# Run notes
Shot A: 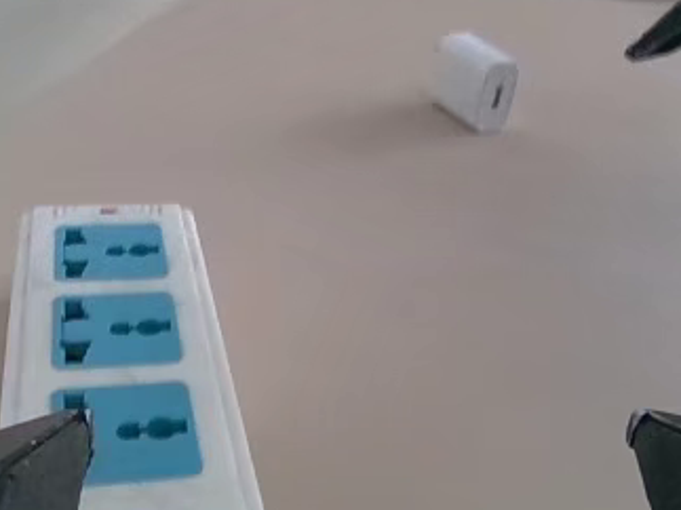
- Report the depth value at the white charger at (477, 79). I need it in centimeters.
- Estimated at 41.7 cm.
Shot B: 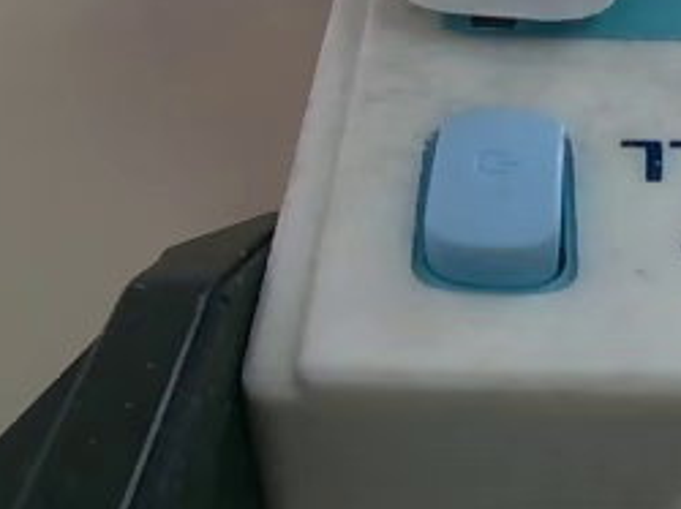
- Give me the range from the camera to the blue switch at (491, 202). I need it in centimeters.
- It's about 8.6 cm away.
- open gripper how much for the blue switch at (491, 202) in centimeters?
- Around 1.2 cm, I'd say.
